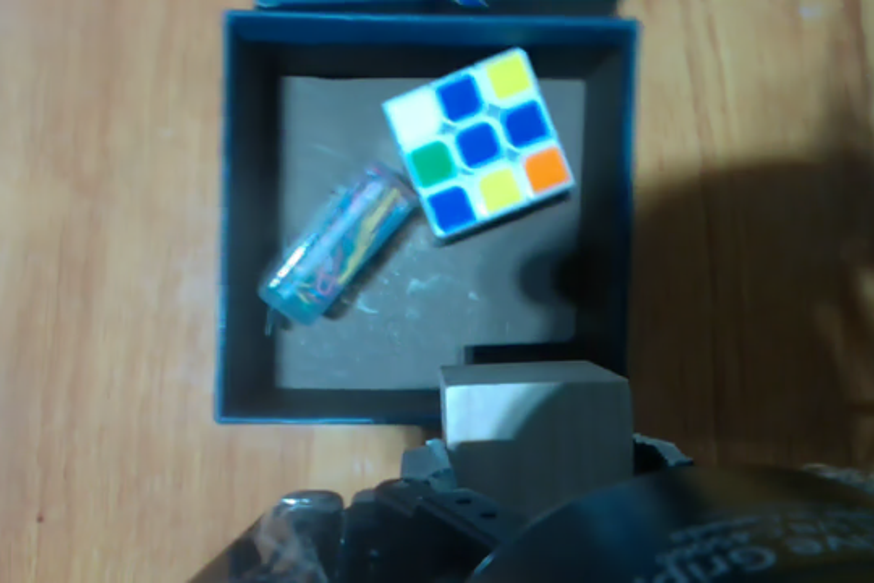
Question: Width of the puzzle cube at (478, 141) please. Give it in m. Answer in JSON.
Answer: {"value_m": 0.056}

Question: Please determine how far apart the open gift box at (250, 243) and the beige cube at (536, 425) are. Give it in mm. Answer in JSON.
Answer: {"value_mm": 159}

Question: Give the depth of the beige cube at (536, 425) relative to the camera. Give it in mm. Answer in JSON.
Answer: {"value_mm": 173}

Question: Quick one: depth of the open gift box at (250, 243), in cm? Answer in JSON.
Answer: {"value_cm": 29.1}

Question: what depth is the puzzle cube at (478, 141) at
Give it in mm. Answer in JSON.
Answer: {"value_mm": 271}

